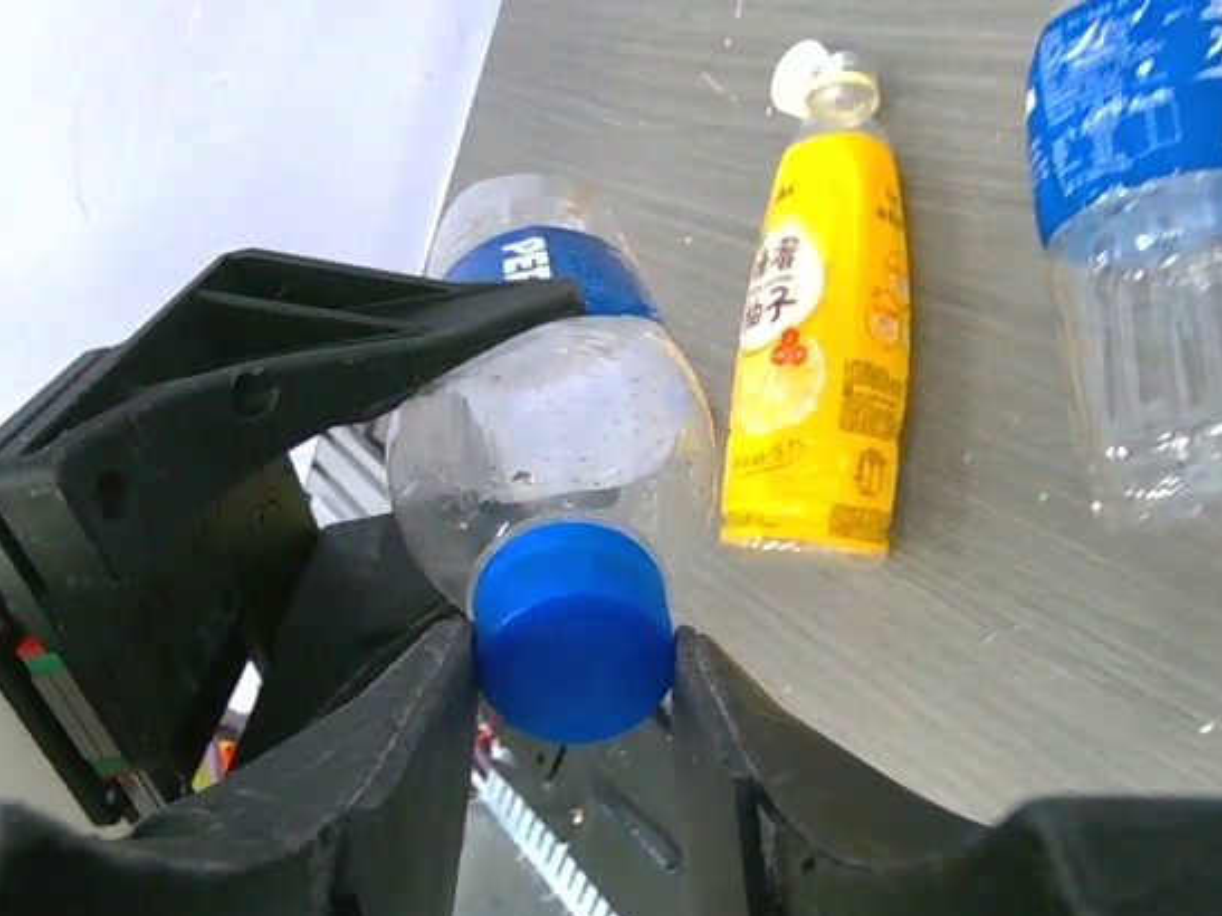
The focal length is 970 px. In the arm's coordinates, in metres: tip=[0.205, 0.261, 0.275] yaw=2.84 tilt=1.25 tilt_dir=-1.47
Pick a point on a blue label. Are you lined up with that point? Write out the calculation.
Blue label: pixel (1147, 94)
Going straight down, the gripper lands at: (570, 648)
Offset right in the picture ~ 0.027 m
Offset up in the picture ~ 0.173 m
Picture right, in the arm's axes = (cos(yaw), sin(yaw)) = (cos(2.84), sin(2.84)) = (-0.955, 0.297)
Picture up, in the arm's axes = (-sin(yaw), cos(yaw)) = (-0.297, -0.955)
Move = offset right * picture right + offset up * picture up = 0.027 * (-0.955, 0.297) + 0.173 * (-0.297, -0.955) = (-0.077, -0.157) m
Goal = tip + move = (0.205, 0.261) + (-0.077, -0.157) = (0.128, 0.104) m
Distance to move = sqrt((-0.077)**2 + (-0.157)**2) = 0.175 m
Lined up (within 0.02 m)? 0.175 >= 0.02, so no
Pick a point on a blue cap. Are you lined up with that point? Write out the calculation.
Blue cap: pixel (575, 642)
Going straight down, the gripper lands at: (570, 648)
Offset right in the picture ~ 0.007 m
Offset up in the picture ~ 0.000 m
Picture right, in the arm's axes = (cos(yaw), sin(yaw)) = (cos(2.84), sin(2.84)) = (-0.955, 0.297)
Picture up, in the arm's axes = (-sin(yaw), cos(yaw)) = (-0.297, -0.955)
Move = offset right * picture right + offset up * picture up = 0.007 * (-0.955, 0.297) + 0.000 * (-0.297, -0.955) = (-0.007, 0.002) m
Goal = tip + move = (0.205, 0.261) + (-0.007, 0.002) = (0.198, 0.263) m
Distance to move = sqrt((-0.007)**2 + 0.002**2) = 0.007 m
Lined up (within 0.02 m)? 0.007 < 0.02, so yes
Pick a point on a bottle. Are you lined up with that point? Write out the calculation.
Bottle: pixel (1153, 155)
Going straight down, the gripper lands at: (570, 648)
Offset right in the picture ~ 0.027 m
Offset up in the picture ~ 0.152 m
Picture right, in the arm's axes = (cos(yaw), sin(yaw)) = (cos(2.84), sin(2.84)) = (-0.955, 0.297)
Picture up, in the arm's axes = (-sin(yaw), cos(yaw)) = (-0.297, -0.955)
Move = offset right * picture right + offset up * picture up = 0.027 * (-0.955, 0.297) + 0.152 * (-0.297, -0.955) = (-0.071, -0.137) m
Goal = tip + move = (0.205, 0.261) + (-0.071, -0.137) = (0.134, 0.124) m
Distance to move = sqrt((-0.071)**2 + (-0.137)**2) = 0.154 m
Lined up (within 0.02 m)? 0.154 >= 0.02, so no
